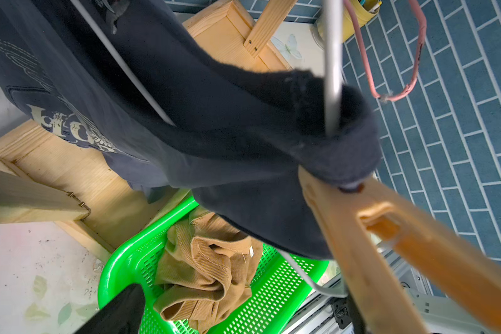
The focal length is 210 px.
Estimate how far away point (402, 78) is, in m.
0.650
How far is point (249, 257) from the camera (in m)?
0.389
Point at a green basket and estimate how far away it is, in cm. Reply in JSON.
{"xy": [260, 319], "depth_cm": 37.8}
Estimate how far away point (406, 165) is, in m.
0.693
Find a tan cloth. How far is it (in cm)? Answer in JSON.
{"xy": [208, 265], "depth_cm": 32.8}
